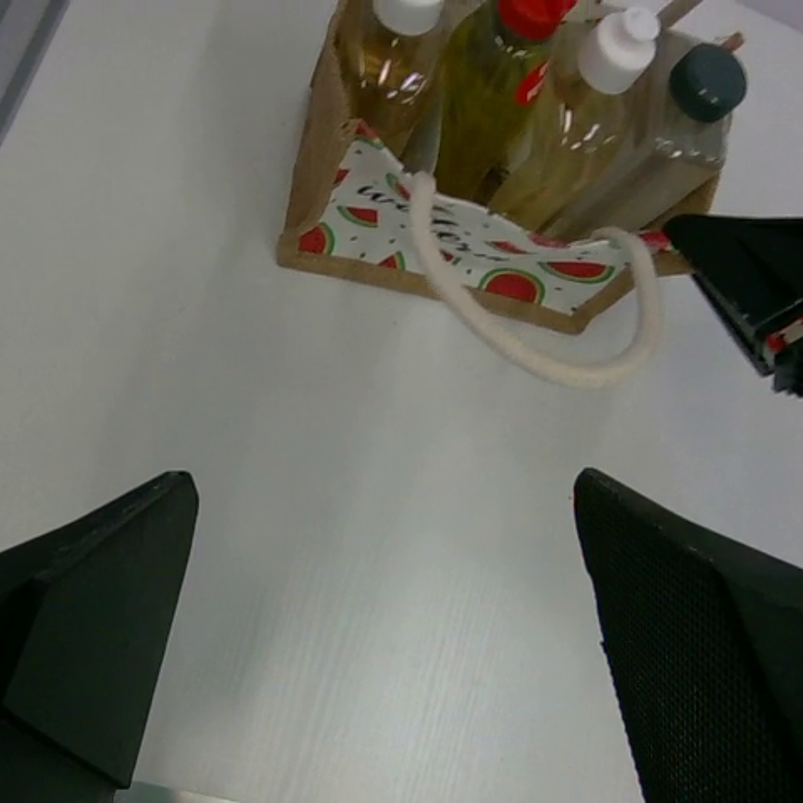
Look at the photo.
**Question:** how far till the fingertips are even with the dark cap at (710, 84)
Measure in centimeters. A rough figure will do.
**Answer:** The axial distance from the jaws to the dark cap at (710, 84) is 23 centimeters.

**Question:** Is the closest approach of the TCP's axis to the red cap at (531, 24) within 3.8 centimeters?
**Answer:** No

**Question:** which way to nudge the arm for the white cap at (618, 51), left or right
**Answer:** To grasp the white cap at (618, 51), the jaws have to slide right.

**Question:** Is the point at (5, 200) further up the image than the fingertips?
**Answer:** Yes.

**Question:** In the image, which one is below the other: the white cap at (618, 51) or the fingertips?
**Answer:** In the image, the fingertips are below the white cap at (618, 51).

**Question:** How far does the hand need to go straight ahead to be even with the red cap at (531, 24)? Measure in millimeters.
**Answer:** Along where the gripper points, the separation between its tips and the red cap at (531, 24) is 221 millimeters.

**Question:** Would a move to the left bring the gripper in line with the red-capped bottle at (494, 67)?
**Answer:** No

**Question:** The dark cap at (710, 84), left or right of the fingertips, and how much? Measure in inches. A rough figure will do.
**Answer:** Measured left/right from the fingertips, the dark cap at (710, 84) sits 6 inches right.

